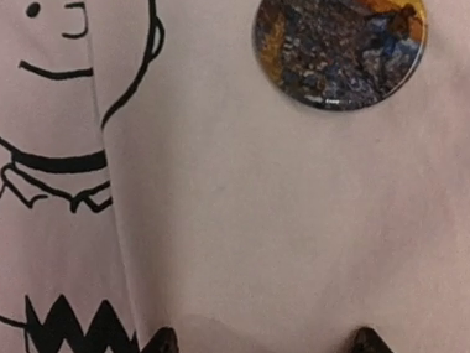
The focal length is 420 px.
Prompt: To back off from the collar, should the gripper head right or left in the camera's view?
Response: right

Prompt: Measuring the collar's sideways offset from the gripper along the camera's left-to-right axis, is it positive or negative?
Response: negative

